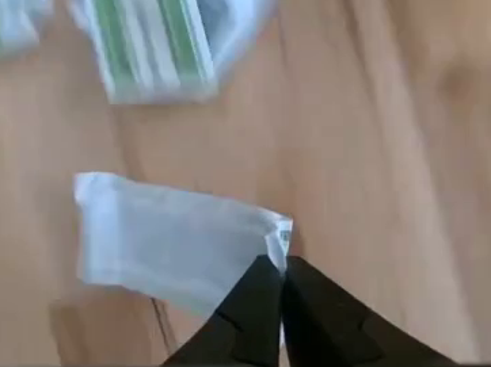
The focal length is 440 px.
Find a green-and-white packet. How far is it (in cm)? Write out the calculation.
Pixel: (170, 7)
Opposite edges: (82, 27), (259, 27)
Size in pixels = 259 - 82 = 177 px
Physical size ≈ 5.7 cm
Distance from the camera = focal length × physical size / size in pixels = 440 × 5.7 / 177 = 14.2 cm
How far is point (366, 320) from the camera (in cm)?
7.1
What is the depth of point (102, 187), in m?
0.14
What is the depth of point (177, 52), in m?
0.14
